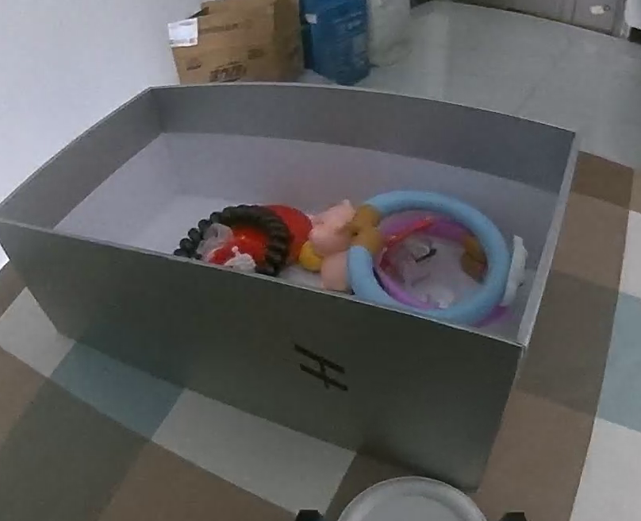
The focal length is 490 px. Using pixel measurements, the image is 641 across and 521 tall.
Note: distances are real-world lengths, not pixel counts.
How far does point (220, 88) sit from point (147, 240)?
77 mm

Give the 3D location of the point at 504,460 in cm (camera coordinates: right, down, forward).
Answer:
(5.1, 5.5, 12.1)

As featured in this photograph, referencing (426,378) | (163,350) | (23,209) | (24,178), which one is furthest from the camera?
(24,178)

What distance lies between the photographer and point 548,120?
1176 mm

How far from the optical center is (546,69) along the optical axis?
4.826 feet

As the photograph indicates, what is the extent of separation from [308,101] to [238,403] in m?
0.111

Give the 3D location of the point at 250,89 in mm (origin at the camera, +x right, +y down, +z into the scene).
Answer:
(-30, -70, 189)

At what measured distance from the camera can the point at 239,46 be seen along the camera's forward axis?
1.022 m

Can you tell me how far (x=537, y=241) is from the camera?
0.159m

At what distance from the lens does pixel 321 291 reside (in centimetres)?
9.1

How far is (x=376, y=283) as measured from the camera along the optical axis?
0.142m

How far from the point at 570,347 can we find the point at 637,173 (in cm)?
14.2

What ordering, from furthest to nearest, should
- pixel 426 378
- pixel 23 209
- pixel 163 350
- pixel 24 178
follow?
1. pixel 24 178
2. pixel 23 209
3. pixel 163 350
4. pixel 426 378

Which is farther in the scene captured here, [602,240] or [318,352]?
[602,240]

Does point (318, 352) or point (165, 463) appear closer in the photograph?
point (318, 352)

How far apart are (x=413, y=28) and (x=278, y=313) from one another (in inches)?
81.01

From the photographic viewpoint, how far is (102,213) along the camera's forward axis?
0.670 feet

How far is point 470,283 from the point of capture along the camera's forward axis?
0.171m

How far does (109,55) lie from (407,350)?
1144 millimetres

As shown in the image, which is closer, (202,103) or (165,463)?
(165,463)

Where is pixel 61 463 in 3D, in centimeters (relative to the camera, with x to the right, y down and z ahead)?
(-9.3, 6.2, 14.3)

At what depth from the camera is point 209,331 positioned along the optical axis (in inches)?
4.76

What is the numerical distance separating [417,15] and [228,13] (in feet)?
4.430
